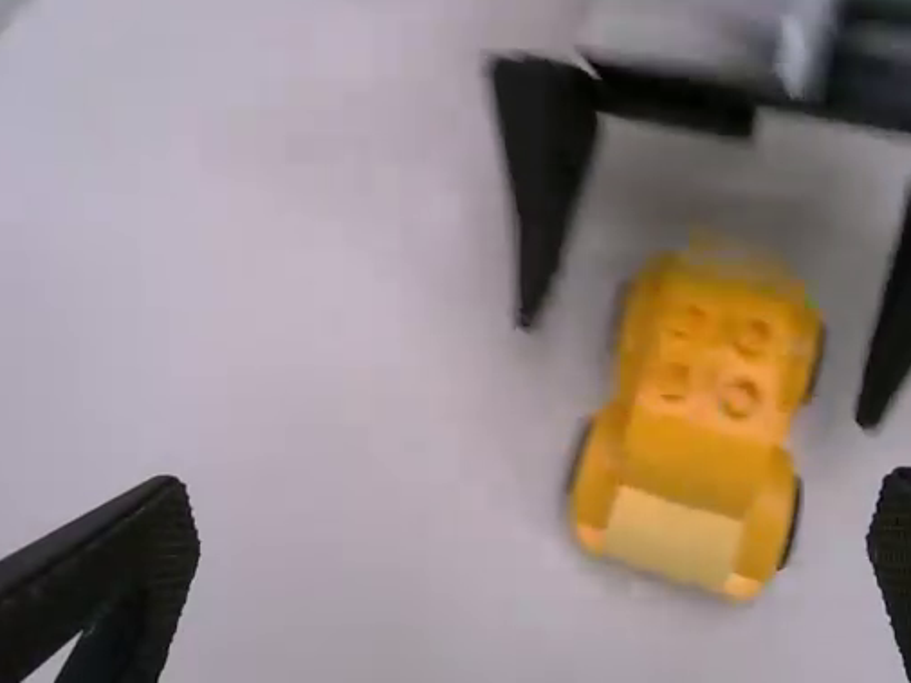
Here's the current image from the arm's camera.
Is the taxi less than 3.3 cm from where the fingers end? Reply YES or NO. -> NO
